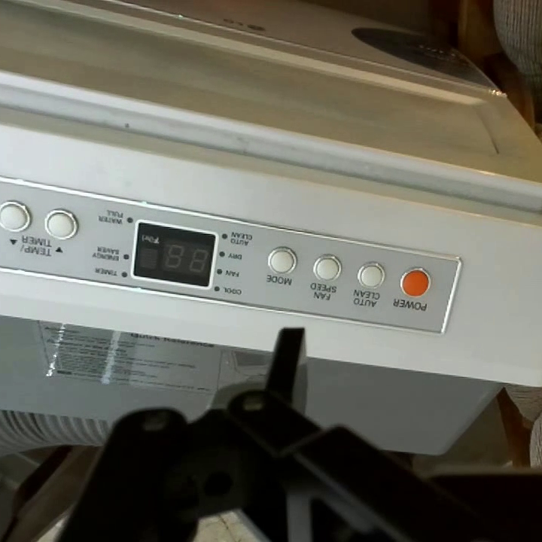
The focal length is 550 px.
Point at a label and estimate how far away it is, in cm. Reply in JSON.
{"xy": [104, 356], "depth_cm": 34.9}
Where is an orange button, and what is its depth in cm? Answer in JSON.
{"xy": [415, 283], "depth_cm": 32.2}
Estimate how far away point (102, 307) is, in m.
0.30
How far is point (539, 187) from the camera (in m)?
0.32
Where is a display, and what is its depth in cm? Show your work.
Location: (174, 249)
Opposite edges: (136, 248), (213, 261)
Size in pixels = sqrt((213 - 136)^2 + (261 - 248)^2) = 78 px
Real size ≈ 4.1 cm
Depth = focal length * real size / size in pixels = 550 * 4.1 / 78 = 28.9 cm
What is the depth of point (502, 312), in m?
0.34
